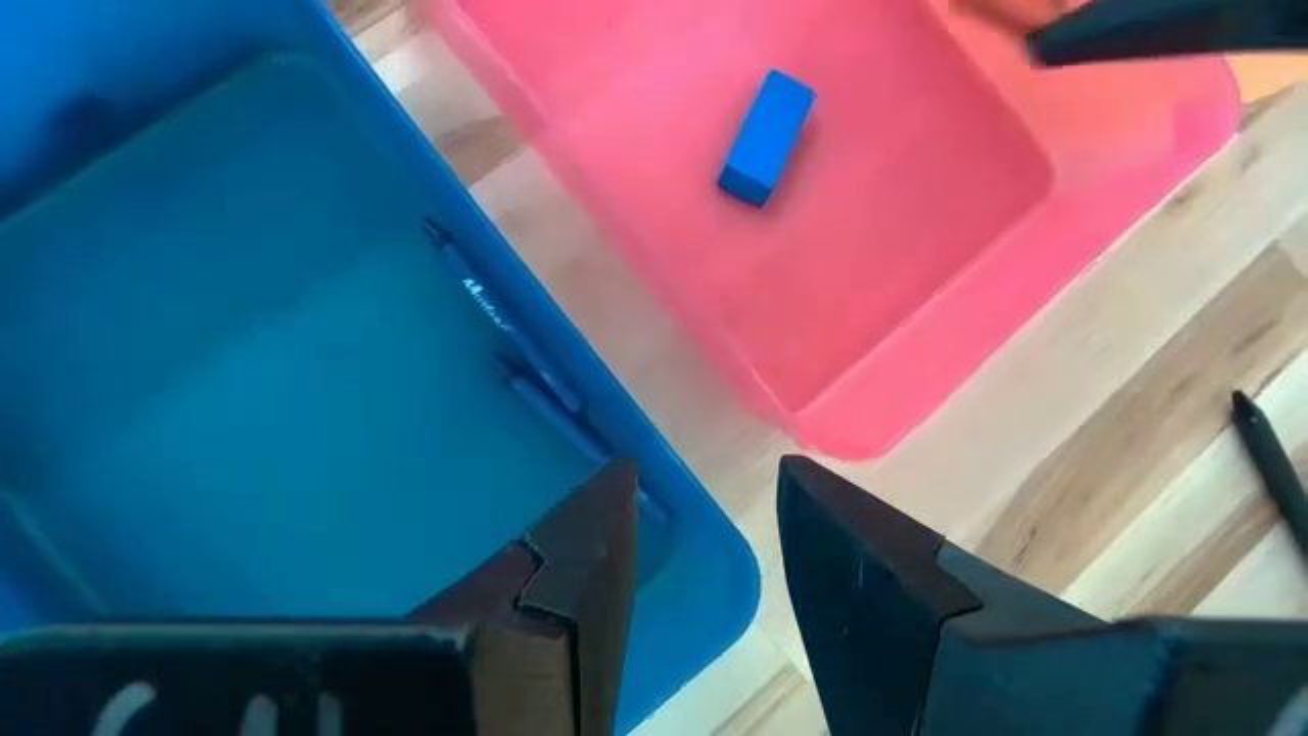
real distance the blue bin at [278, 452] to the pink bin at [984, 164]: 11.4in
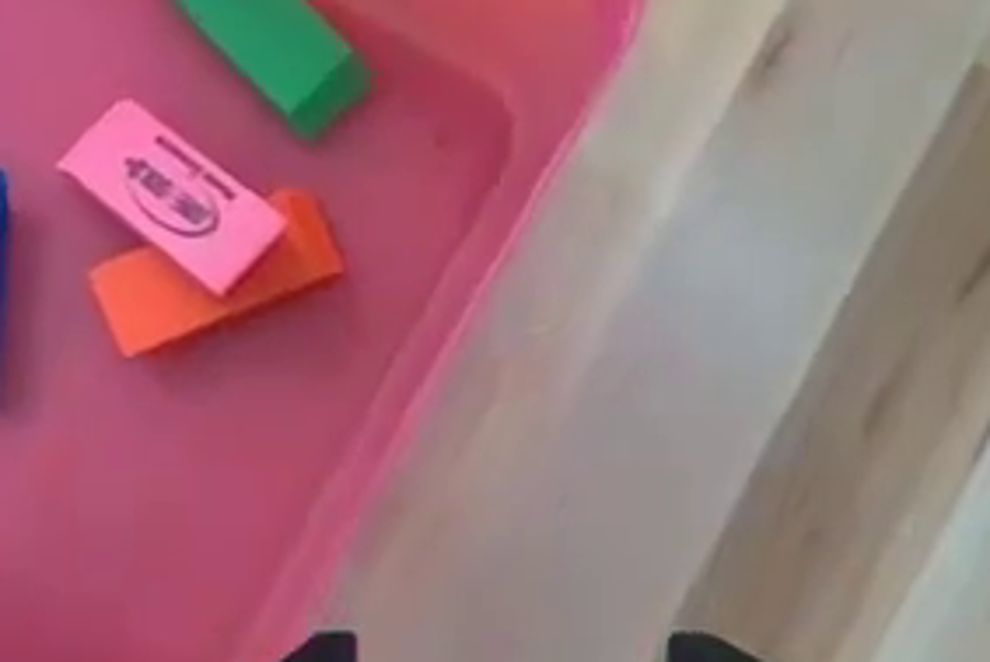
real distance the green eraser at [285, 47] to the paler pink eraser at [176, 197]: 1.6in
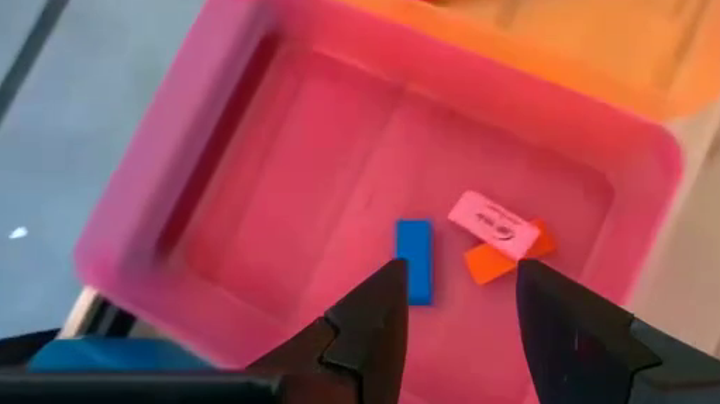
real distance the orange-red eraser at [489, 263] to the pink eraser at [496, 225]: 0.9in
